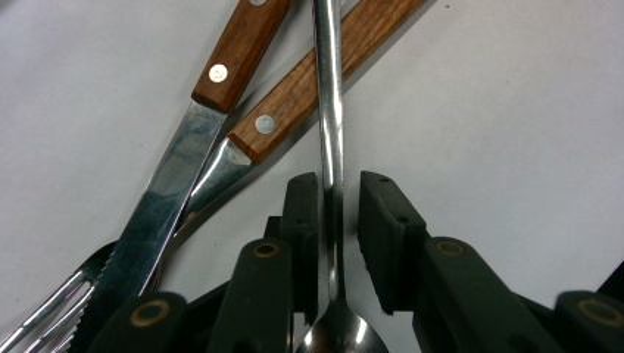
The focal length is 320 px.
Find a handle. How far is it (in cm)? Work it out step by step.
Location: (256, 18)
Edges: (220, 38), (259, 59)
Apparent size = √((259 - 220)² + (59 - 38)²) = 44 px
Physical size ≈ 1.3 cm
Distance = focal length · physical size / apparent size = 320 · 1.3 / 44 = 9.5 cm
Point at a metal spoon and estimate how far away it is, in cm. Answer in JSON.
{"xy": [340, 333], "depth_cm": 8.3}
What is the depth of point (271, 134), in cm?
9.8
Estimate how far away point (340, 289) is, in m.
0.087
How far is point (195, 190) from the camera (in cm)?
10.0
